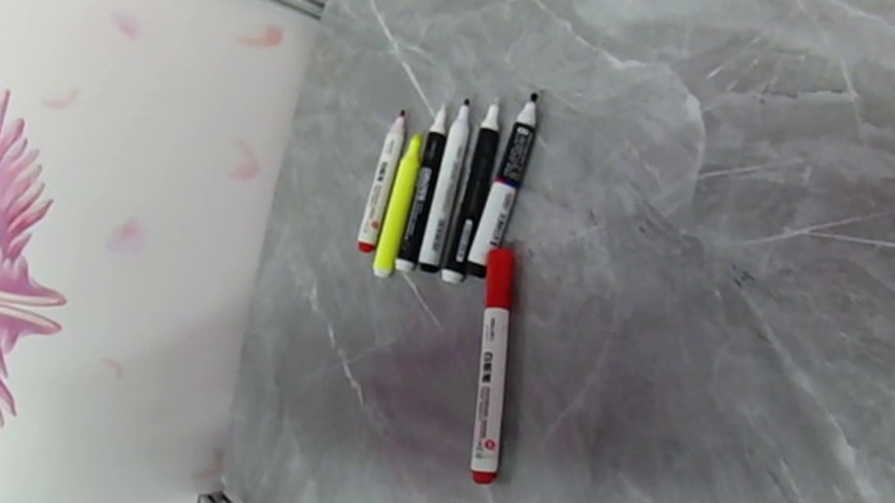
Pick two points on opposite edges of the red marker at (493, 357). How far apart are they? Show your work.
Physical size ≈ 14.5 cm
Opposite edges: (484, 483), (501, 249)
Size in pixels = √((501 - 484)² + (483 - 249)²) = 235 px
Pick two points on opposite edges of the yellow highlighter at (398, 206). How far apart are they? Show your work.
Physical size ≈ 12.3 cm
Opposite edges: (380, 277), (418, 135)
Size in pixels = √((418 - 380)² + (277 - 135)²) = 147 px
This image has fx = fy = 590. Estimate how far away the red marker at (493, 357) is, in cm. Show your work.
Distance from the camera = focal length × physical size / size in pixels = 590 × 14.5 / 235 = 36.4 cm
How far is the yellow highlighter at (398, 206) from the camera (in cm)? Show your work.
Distance from the camera = focal length × physical size / size in pixels = 590 × 12.3 / 147 = 49.4 cm
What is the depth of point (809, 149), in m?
0.213
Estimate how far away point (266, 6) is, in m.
0.736
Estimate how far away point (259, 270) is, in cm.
71.0
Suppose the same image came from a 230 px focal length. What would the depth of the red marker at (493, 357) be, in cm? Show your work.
Distance from the camera = focal length × physical size / size in pixels = 230 × 14.5 / 235 = 14.2 cm
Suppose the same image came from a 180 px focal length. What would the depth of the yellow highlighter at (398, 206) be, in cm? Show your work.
Distance from the camera = focal length × physical size / size in pixels = 180 × 12.3 / 147 = 15.1 cm
